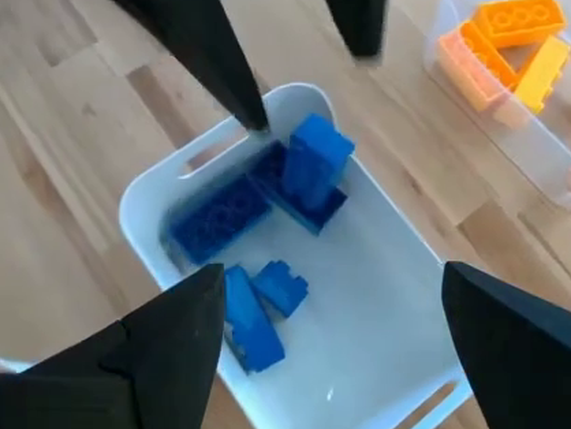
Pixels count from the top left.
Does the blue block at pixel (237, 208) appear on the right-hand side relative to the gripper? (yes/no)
No
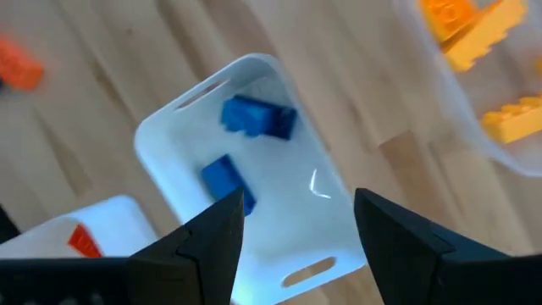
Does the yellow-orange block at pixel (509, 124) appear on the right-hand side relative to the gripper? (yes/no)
Yes
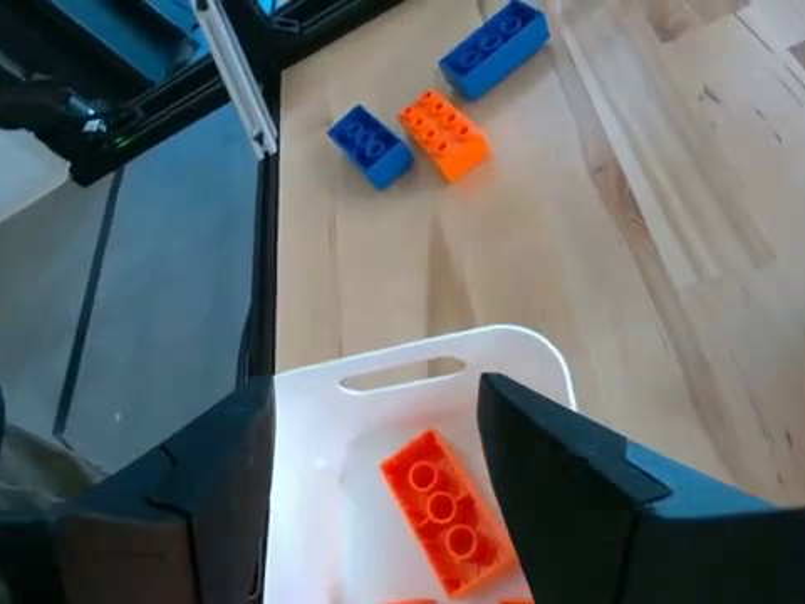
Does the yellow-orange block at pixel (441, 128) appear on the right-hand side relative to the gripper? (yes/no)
Yes
